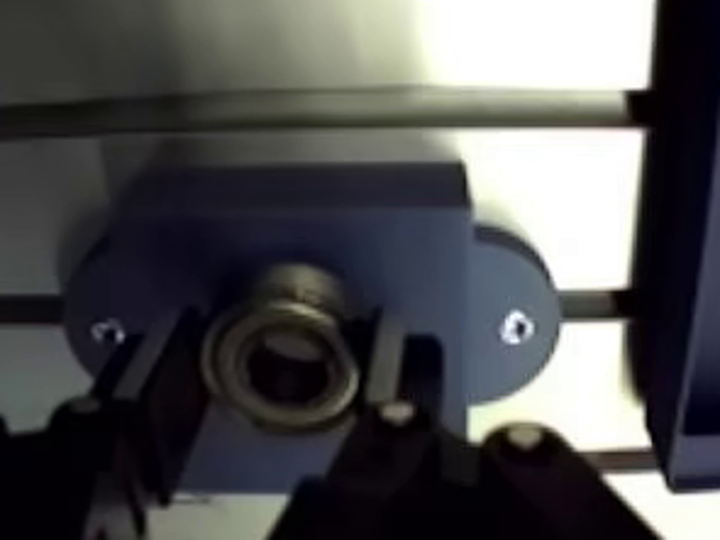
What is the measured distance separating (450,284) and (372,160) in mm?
35

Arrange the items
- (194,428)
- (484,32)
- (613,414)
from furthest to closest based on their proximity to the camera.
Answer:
(613,414) > (484,32) > (194,428)

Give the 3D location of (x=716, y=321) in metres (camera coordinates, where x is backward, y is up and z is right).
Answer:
(-0.215, -0.013, 0.086)

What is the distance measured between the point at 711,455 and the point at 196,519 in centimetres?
14.2

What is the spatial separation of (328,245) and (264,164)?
3.0 centimetres

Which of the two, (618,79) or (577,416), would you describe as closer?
(618,79)

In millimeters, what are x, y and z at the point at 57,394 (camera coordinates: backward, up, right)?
(-242, -33, -82)

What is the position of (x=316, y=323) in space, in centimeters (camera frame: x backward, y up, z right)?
(-17.4, -1.0, -0.8)

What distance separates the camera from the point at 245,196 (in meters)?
0.19

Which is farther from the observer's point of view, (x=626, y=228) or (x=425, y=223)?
(x=626, y=228)

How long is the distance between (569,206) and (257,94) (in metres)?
0.07

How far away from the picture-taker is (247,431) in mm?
209

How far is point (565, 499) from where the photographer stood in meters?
0.12

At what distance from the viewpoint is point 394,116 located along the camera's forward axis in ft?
0.68

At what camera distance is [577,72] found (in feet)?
0.64

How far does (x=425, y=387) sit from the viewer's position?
0.520 ft

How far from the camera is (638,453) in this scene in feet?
0.82

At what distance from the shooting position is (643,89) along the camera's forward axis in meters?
0.20

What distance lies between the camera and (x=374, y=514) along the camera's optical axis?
0.11 metres

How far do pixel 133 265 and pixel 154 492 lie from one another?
0.06 meters

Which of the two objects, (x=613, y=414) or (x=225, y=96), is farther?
(x=613, y=414)

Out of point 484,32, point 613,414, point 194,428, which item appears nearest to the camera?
point 194,428

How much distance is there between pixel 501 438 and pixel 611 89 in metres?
0.10
